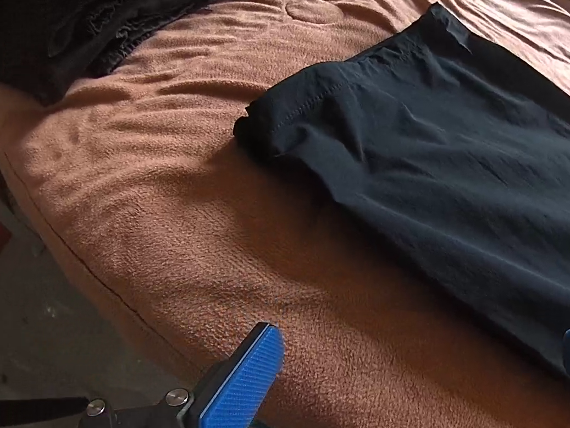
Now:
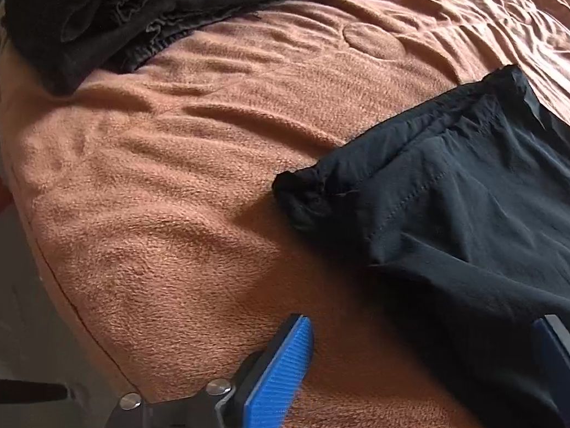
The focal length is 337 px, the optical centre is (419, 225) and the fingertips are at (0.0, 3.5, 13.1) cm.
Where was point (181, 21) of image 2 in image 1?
[144, 25]
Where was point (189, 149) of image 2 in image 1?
[166, 118]
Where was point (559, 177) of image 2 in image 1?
[485, 93]
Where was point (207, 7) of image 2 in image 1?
[164, 9]
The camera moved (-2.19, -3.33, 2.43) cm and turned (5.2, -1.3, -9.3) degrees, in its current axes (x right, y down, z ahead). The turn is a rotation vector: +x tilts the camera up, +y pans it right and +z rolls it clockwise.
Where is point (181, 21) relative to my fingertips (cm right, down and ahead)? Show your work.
In image 1: (144, 25)
Lens distortion: too large to triangulate
Depth by eye: about 14.5 cm
Right of the camera: about -15.3 cm
Down from the camera: about -13.1 cm
Offset = (right, down, depth) - fingertips = (-15.3, -13.1, 14.5) - (0.0, 3.5, 13.1) = (-15.3, -16.6, 1.4) cm
Between the fingers? no
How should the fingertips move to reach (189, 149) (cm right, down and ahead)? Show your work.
In image 1: (166, 118)
Lens distortion: too large to triangulate
Depth by eye: about 12.5 cm
Right of the camera: about -10.5 cm
Down from the camera: about -3.5 cm
Offset = (right, down, depth) - fingertips = (-10.5, -3.5, 12.5) - (0.0, 3.5, 13.1) = (-10.5, -7.0, -0.6) cm
Between the fingers? no
